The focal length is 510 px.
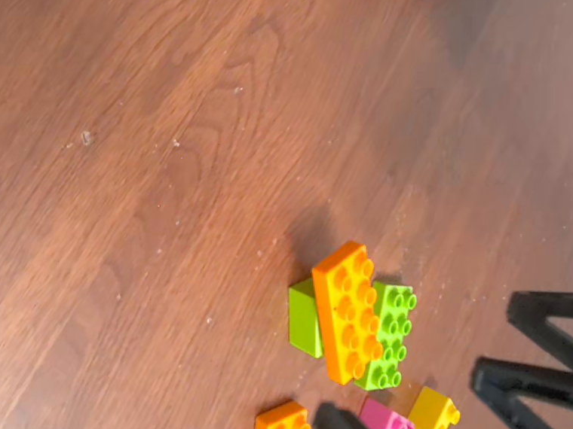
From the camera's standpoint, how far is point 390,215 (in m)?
0.365

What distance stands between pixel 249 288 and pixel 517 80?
0.310 m

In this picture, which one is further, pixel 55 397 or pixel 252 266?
pixel 252 266

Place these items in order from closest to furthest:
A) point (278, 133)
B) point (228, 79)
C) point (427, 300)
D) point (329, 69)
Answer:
point (228, 79)
point (278, 133)
point (329, 69)
point (427, 300)

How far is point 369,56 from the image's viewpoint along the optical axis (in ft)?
1.054

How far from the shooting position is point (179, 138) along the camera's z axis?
9.00 inches

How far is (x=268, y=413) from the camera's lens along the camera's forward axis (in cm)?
30.6

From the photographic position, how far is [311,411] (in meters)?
0.338

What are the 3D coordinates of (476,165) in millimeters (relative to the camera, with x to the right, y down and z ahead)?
(135, -38, 435)

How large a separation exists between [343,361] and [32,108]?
8.21 inches

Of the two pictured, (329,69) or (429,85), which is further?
(429,85)

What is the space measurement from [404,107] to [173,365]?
0.212 m

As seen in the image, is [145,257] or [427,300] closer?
[145,257]

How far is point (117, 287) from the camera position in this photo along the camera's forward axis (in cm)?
22.0

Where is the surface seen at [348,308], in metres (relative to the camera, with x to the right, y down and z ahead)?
(0.028, 0.045, 0.297)

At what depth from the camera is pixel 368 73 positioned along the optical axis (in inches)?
12.69

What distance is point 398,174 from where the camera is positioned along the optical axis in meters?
0.362

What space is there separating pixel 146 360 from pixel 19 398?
61 millimetres

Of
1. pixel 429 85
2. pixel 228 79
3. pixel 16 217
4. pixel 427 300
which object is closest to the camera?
pixel 16 217

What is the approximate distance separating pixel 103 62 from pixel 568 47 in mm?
476

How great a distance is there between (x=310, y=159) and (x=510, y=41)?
0.801 ft

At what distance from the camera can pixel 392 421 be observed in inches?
14.78

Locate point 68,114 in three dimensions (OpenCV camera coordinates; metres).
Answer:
(-0.086, -0.036, 0.185)
